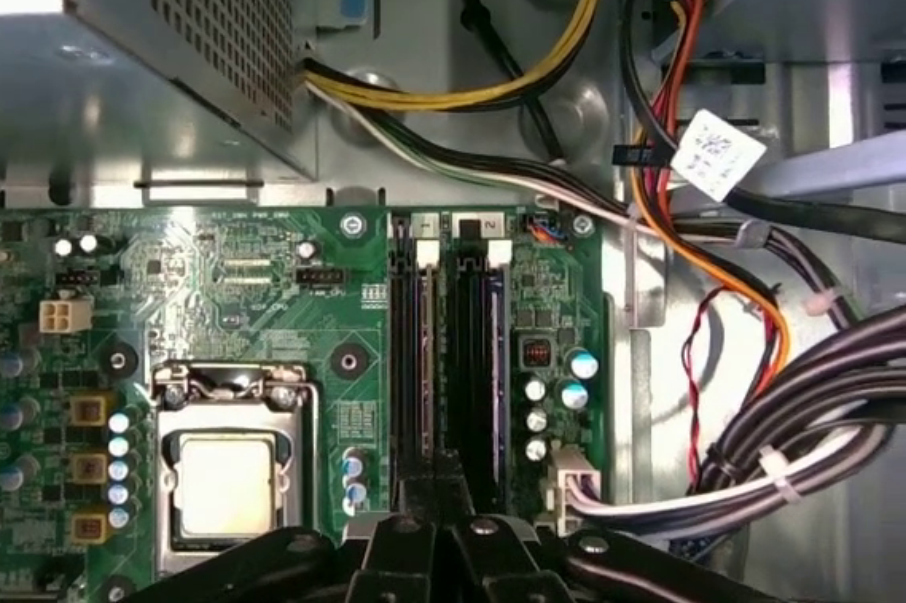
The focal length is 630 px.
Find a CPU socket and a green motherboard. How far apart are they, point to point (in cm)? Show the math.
CPU socket: at (234, 425), depth ≈ 19.5 cm
Green motherboard: at (132, 390), depth ≈ 20.2 cm
Difference in the image plane ≈ 3.6 cm
Depth difference = 20.2 - 19.5 = 0.7 cm
Distance = sqrt(difference in the image plane^2 + depth difference^2) = sqrt(3.6^2 + 0.7^2) = 3.7 cm
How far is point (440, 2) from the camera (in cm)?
21.3
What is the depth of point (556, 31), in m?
0.211
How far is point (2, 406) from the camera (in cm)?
20.3
